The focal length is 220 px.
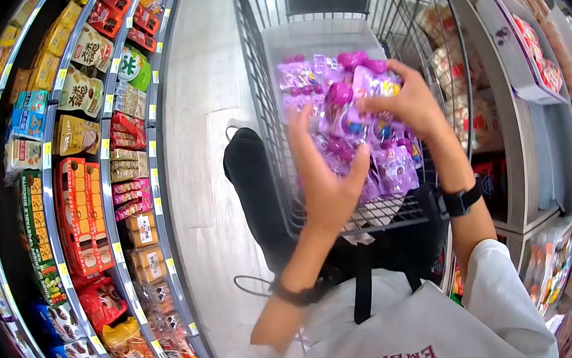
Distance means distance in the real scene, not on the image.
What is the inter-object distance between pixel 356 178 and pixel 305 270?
5.17 inches

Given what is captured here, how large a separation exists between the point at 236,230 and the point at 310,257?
35.71 inches

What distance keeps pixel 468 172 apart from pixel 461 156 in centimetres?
2.7

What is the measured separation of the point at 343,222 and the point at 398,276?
0.26m

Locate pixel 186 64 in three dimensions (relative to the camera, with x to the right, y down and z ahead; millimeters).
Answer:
(-617, -703, 1087)

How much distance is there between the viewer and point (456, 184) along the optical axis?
220 millimetres

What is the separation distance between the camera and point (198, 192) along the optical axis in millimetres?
1078

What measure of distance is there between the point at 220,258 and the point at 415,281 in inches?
39.70

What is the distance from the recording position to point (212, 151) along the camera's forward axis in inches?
41.92

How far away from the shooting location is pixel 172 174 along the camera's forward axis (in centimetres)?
109.2

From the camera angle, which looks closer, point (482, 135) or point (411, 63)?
point (482, 135)

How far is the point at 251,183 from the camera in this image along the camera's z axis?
47.5 centimetres

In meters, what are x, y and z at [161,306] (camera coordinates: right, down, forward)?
(-0.699, 0.693, 0.882)

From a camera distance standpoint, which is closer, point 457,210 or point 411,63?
point 457,210

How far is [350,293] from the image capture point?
36.9cm

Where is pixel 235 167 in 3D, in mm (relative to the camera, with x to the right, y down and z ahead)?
(-116, -27, 487)

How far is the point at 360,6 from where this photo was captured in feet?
1.47

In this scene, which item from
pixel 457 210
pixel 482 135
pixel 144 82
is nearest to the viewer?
pixel 457 210

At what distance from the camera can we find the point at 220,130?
1063 millimetres

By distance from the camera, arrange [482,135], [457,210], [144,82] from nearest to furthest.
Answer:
[457,210] < [482,135] < [144,82]

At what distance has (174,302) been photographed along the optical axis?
0.96 meters

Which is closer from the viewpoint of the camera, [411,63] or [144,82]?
[411,63]

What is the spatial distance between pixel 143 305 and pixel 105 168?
31.50 inches
